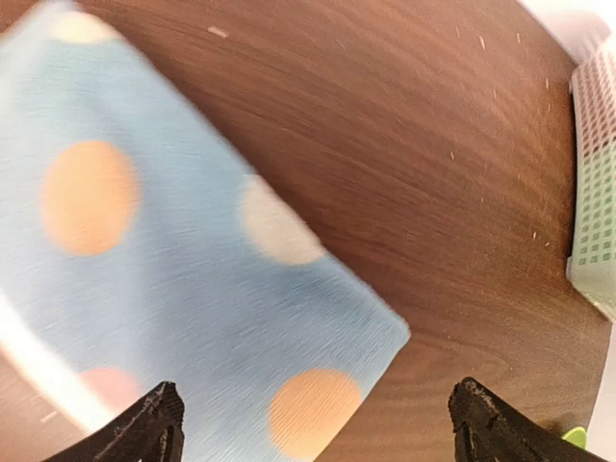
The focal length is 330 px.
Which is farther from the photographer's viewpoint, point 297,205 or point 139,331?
point 297,205

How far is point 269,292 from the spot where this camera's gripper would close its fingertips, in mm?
54

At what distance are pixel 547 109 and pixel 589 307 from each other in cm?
22.1

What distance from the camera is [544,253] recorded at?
23.2cm

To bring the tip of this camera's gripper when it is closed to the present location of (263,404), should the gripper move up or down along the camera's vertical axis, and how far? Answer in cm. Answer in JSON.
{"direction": "down", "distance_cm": 2.2}

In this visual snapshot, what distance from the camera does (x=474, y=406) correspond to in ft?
0.251

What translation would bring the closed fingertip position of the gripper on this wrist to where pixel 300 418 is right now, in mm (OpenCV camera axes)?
(-7, 33, 41)

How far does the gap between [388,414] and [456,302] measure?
0.081 meters

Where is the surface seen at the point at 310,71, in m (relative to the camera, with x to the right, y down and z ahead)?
(-0.001, -0.090, 0.172)

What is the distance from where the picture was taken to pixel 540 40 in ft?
0.964

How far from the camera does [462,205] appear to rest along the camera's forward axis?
200 mm

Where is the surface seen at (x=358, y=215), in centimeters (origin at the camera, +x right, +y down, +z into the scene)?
(2.4, -0.7, 17.2)

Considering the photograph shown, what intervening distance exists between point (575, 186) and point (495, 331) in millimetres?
205

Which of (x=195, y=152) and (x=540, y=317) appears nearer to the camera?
(x=195, y=152)

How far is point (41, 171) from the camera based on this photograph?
0.100m

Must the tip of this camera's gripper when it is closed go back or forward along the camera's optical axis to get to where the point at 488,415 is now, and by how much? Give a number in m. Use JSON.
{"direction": "back", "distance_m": 0.024}

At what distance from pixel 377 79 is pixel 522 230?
16.1 centimetres

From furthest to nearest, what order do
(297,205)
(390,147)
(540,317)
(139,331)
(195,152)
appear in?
1. (540,317)
2. (390,147)
3. (297,205)
4. (195,152)
5. (139,331)

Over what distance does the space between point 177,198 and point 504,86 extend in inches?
11.05

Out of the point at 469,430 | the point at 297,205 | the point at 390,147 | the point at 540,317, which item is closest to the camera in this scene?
the point at 469,430

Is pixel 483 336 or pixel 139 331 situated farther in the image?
pixel 483 336

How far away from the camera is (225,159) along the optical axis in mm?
136

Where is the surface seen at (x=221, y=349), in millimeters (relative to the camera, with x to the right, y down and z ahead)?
(-36, 49, 122)

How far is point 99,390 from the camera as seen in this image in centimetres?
9.9

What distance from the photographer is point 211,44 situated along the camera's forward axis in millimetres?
153

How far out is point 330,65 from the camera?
177 mm

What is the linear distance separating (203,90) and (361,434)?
20.4 cm
